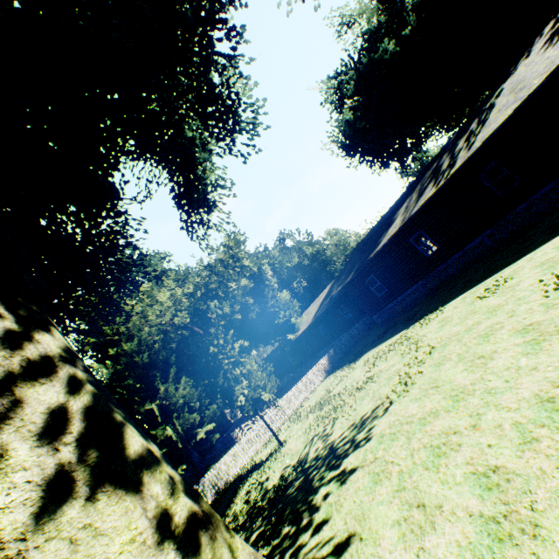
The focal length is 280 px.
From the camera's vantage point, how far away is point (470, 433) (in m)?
4.88

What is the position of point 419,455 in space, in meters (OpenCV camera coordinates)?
(2.72, 3.41, 5.42)

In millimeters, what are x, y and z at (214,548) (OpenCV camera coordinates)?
(-692, 2855, 2971)

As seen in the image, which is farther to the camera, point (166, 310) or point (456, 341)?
point (166, 310)

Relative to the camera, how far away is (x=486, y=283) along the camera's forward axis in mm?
11414

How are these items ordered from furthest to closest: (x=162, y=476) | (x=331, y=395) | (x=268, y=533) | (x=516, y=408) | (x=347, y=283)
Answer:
(x=347, y=283), (x=331, y=395), (x=268, y=533), (x=516, y=408), (x=162, y=476)

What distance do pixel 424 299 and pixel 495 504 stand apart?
56.0ft

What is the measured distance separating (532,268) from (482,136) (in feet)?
25.4

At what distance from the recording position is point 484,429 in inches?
186

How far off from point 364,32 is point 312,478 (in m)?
40.7

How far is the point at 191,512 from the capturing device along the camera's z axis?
10.3 feet

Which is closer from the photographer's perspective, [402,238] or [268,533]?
[268,533]

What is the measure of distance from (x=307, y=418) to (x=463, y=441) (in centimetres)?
1154

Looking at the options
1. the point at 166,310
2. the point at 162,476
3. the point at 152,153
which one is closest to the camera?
the point at 162,476

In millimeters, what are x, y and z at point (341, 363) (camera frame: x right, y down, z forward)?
(5013, 6766, 22438)

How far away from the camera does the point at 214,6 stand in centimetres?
1270

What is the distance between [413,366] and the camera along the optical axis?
9.78 meters

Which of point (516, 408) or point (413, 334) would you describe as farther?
point (413, 334)

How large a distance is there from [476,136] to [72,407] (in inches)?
729

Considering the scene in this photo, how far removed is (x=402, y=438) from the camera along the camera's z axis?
639cm

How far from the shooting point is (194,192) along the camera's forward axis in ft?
59.2

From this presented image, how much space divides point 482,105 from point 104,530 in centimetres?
2310

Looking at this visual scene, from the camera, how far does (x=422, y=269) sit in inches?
730
